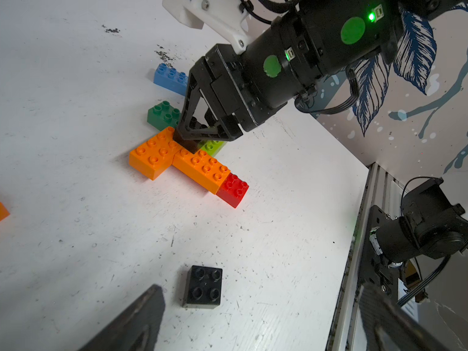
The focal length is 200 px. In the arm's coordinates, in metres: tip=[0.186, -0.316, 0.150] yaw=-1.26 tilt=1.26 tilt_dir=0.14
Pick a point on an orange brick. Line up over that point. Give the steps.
Orange brick: at (152, 155)
Going straight down, the gripper lands at: (190, 336)
Gap right in the picture ≈ -0.086 m
Gap up in the picture ≈ 0.142 m
Picture right, in the arm's axes = (cos(yaw), sin(yaw)) = (cos(-1.26), sin(-1.26)) = (0.306, -0.952)
Picture up, in the arm's axes = (-sin(yaw), cos(yaw)) = (0.952, 0.306)
Move = gap right × picture right + gap up × picture up = -0.086 × (0.306, -0.952) + 0.142 × (0.952, 0.306) = (0.109, 0.125) m
Goal = tip + move = (0.186, -0.316) + (0.109, 0.125) = (0.295, -0.191) m
Length of the move = √(0.109² + 0.125²) = 0.166 m
Lined up before the move (within 0.02 m)? 0.166 ≥ 0.02, so no
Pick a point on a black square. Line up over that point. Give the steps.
Black square: at (203, 294)
Going straight down, the gripper lands at: (190, 336)
Gap right in the picture ≈ -0.001 m
Gap up in the picture ≈ 0.027 m
Picture right, in the arm's axes = (cos(yaw), sin(yaw)) = (cos(-1.26), sin(-1.26)) = (0.306, -0.952)
Picture up, in the arm's axes = (-sin(yaw), cos(yaw)) = (0.952, 0.306)
Move = gap right × picture right + gap up × picture up = -0.001 × (0.306, -0.952) + 0.027 × (0.952, 0.306) = (0.025, 0.009) m
Goal = tip + move = (0.186, -0.316) + (0.025, 0.009) = (0.211, -0.307) m
Length of the move = √(0.025² + 0.009²) = 0.027 m
Lined up before the move (within 0.02 m)? 0.027 ≥ 0.02, so no
